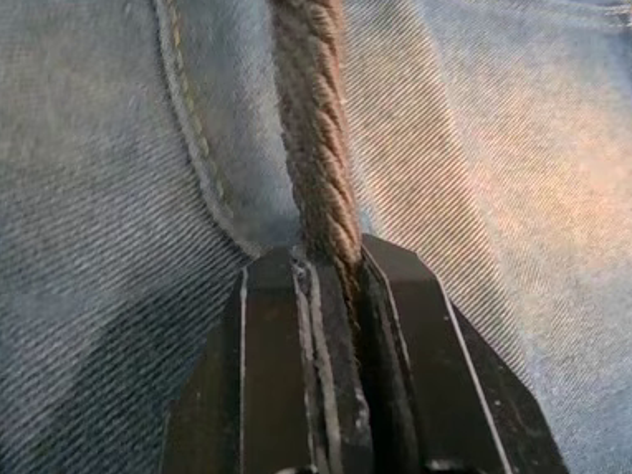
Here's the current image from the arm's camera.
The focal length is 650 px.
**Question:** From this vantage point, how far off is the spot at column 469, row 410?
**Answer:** About 6.3cm from the camera.

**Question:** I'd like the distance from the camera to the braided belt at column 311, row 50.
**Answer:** It's roughly 9.0cm from the lens.

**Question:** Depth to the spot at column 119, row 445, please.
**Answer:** Approximately 9.1cm.

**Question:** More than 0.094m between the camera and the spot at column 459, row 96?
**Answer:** yes

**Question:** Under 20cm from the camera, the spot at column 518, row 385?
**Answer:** yes

